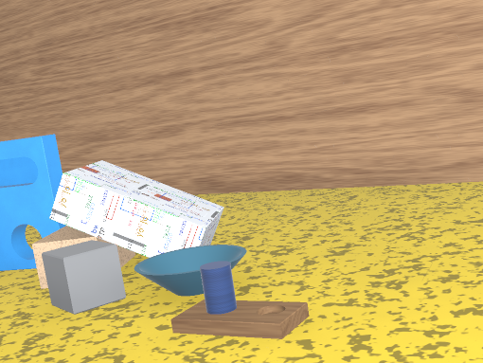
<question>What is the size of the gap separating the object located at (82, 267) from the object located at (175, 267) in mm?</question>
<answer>12</answer>
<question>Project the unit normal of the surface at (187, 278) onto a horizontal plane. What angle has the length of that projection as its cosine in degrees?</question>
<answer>46</answer>
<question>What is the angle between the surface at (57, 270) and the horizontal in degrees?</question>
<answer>90</answer>
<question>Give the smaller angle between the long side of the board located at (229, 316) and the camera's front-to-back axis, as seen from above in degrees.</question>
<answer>60</answer>
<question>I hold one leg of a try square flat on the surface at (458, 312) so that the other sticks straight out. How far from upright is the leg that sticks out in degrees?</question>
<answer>0</answer>
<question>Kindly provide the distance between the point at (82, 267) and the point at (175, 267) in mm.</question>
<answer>80</answer>
